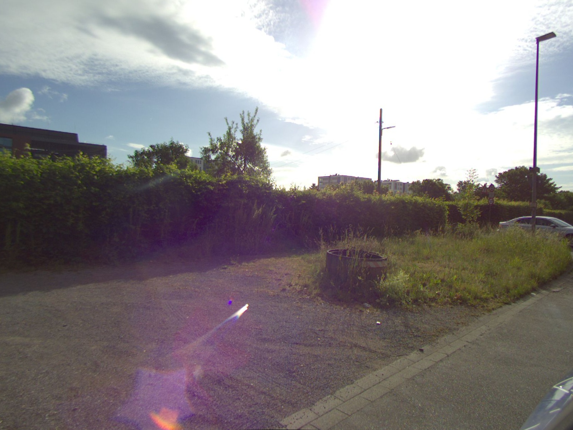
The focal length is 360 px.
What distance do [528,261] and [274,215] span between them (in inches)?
275

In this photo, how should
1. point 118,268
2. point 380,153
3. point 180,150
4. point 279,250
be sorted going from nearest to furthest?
point 118,268, point 279,250, point 180,150, point 380,153

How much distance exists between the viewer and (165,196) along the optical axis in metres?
9.11

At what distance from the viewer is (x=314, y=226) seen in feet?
42.3

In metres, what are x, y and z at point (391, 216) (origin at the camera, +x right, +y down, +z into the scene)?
(4.82, 0.09, 16.51)

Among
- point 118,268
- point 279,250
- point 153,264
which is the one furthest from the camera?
point 279,250

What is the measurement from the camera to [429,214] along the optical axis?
19.1 meters

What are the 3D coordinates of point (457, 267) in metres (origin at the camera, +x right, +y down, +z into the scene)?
(3.78, 1.11, 7.96)

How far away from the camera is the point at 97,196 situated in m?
8.13

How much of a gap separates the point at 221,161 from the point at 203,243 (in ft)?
29.1

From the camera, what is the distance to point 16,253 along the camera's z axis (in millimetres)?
6898

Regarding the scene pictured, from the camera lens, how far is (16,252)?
6887mm

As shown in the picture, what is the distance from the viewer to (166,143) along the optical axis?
19.9 metres

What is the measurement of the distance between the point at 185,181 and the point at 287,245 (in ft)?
11.6

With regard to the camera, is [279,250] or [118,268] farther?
[279,250]

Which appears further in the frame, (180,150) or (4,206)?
(180,150)

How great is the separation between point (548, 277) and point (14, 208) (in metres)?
11.6

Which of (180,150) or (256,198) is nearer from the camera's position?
(256,198)

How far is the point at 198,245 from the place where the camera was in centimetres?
950

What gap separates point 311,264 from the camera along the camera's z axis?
7517 mm

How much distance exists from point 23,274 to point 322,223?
935 cm

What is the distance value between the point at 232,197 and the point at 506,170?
68.4 m

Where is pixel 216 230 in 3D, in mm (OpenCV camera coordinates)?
(-1980, 433, 10034)
